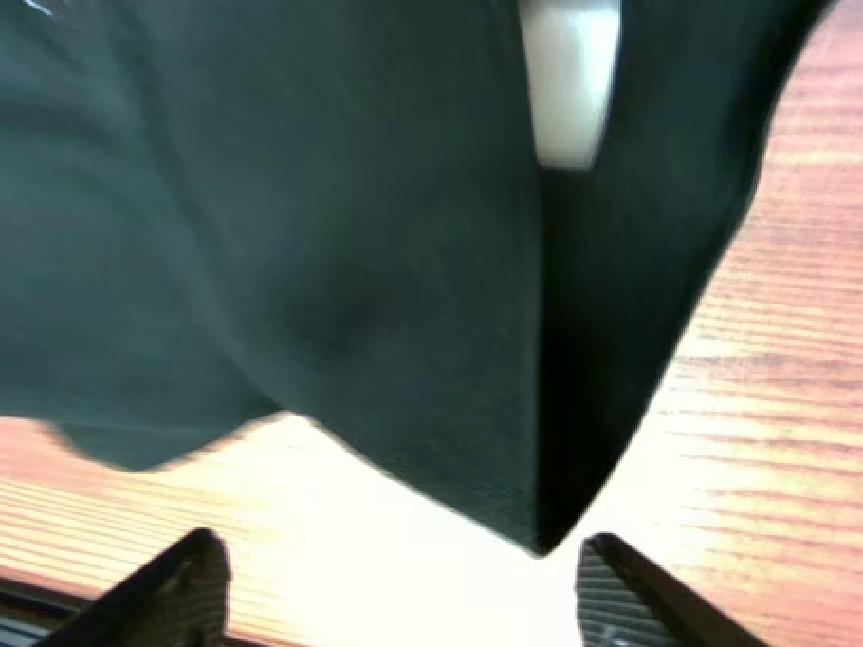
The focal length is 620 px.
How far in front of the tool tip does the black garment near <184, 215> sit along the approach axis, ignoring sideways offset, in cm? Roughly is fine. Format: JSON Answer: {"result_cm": 8}
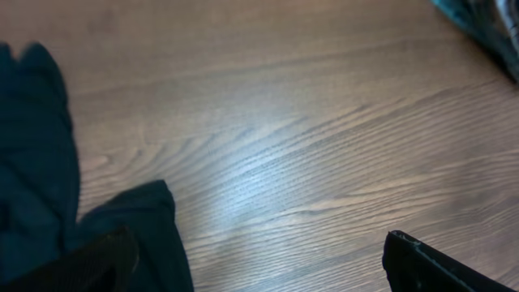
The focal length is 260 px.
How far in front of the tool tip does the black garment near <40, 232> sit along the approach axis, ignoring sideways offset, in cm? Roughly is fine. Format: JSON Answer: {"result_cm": 14}
